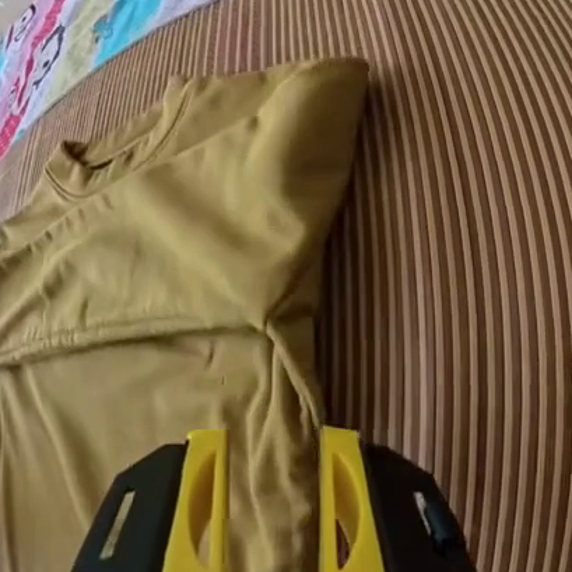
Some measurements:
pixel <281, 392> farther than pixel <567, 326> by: 4.2 centimeters.
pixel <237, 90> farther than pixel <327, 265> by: 7.6 centimeters.
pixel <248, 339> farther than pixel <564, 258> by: 6.7 centimeters.
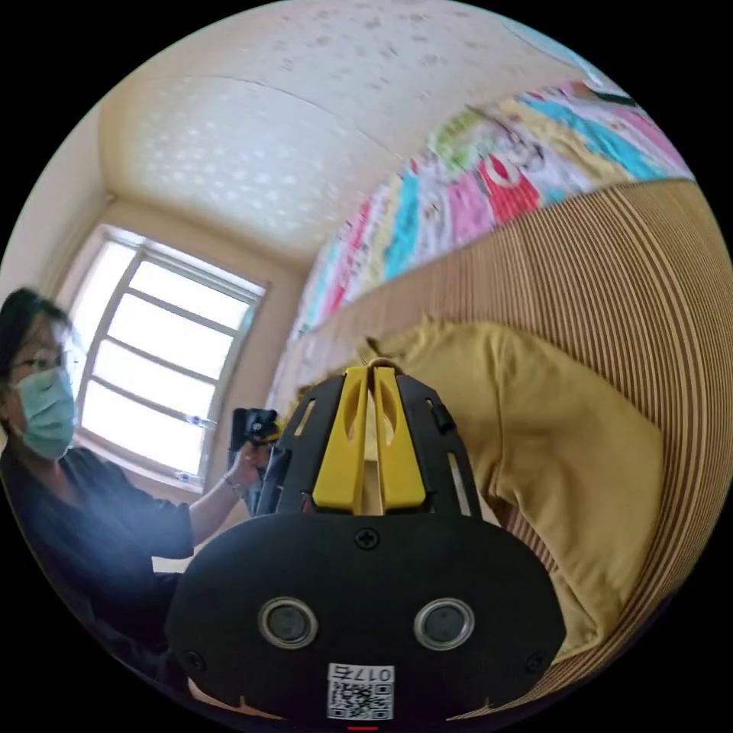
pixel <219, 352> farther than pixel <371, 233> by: 89.6 centimeters.
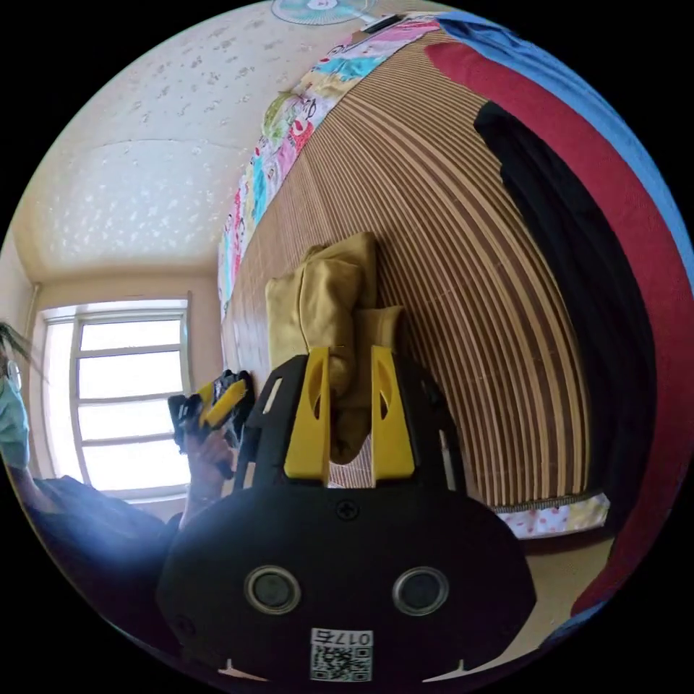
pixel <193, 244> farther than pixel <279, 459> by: 133.0 centimeters.
